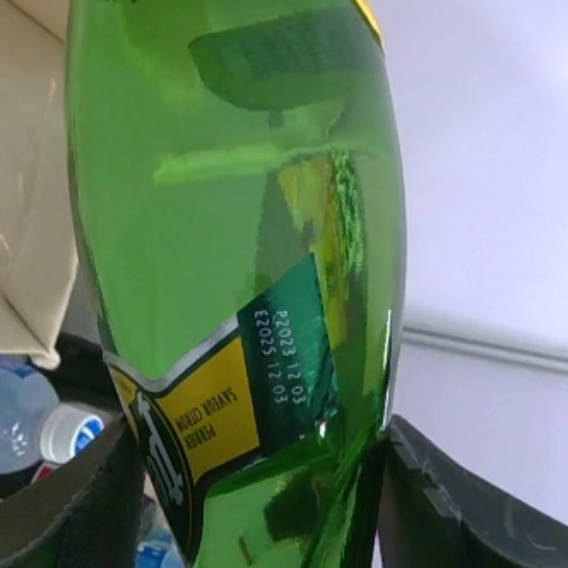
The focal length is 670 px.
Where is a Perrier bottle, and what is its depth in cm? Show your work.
Location: (236, 175)
Edges: (101, 328), (398, 311)
Apparent span = √((398 − 101)² + (328 − 311)²) = 297 px
Actual span ≈ 5.3 cm
Distance = focal length × actual span ÷ apparent span = 670 × 5.3 ÷ 297 = 12.0 cm
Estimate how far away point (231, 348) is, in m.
0.11
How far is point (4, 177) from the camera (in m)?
0.27
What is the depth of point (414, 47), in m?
0.62
